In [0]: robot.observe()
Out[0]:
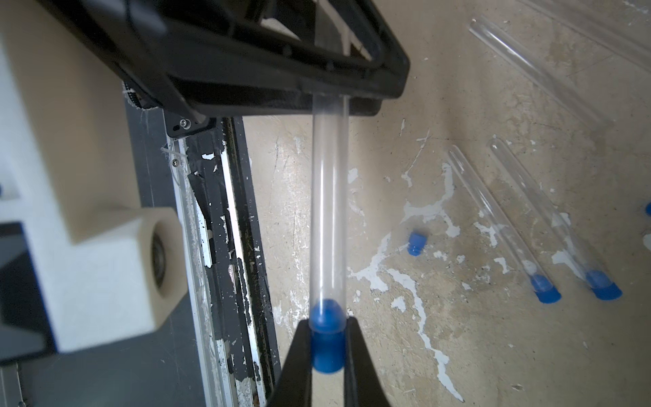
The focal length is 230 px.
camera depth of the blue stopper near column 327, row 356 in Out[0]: 0.081 m
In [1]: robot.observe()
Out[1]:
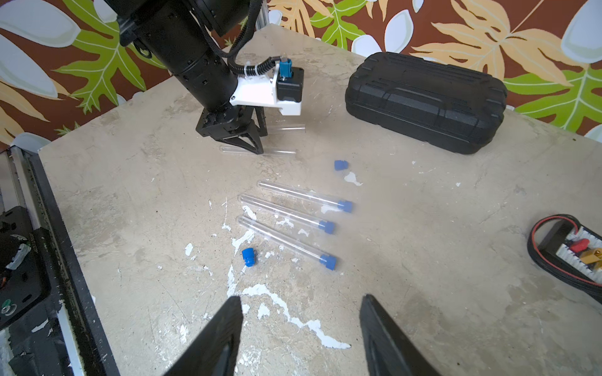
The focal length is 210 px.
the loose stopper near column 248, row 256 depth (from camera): 0.288 m
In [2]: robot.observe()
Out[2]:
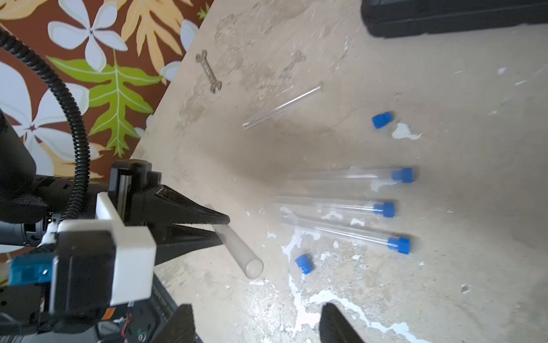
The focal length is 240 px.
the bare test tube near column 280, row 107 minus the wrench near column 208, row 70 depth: -0.130 m
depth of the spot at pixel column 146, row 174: 0.216 m
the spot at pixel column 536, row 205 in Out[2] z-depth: 0.244 m
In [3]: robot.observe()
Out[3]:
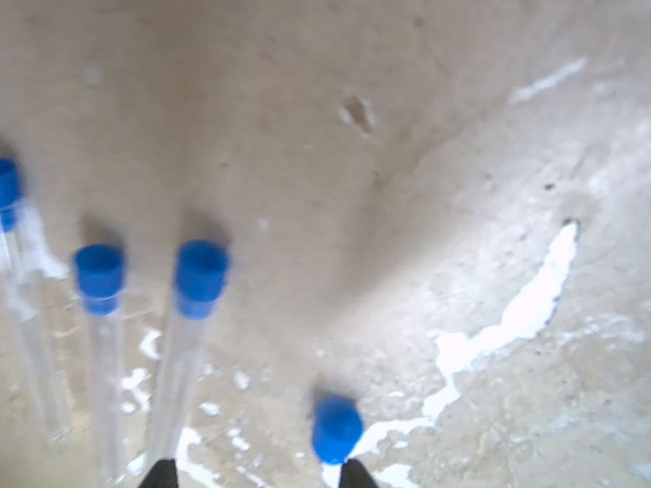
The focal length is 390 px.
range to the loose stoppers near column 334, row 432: 0.136 m
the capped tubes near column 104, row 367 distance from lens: 0.158 m
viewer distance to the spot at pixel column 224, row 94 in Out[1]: 0.269 m
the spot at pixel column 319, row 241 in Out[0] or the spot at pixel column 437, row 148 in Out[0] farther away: the spot at pixel column 437, row 148 in Out[0]
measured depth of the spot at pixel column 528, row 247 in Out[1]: 0.273 m
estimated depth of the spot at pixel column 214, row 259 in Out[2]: 0.389 m
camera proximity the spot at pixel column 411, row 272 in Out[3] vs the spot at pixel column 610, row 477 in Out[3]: the spot at pixel column 411, row 272 in Out[3]
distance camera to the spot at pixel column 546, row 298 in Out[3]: 0.108 m
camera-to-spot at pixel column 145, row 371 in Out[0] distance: 0.331 m
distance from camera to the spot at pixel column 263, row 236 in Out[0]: 0.290 m
